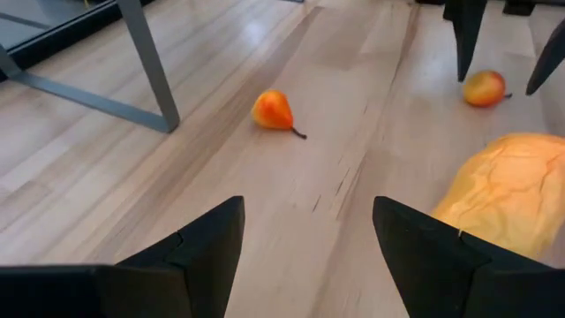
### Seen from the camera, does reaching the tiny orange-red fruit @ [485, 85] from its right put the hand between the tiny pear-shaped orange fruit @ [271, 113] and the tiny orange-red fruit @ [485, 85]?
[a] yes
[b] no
b

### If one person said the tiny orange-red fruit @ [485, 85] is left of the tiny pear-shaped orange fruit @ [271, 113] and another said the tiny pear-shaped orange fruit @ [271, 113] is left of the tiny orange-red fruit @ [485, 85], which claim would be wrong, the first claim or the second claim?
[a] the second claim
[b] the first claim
b

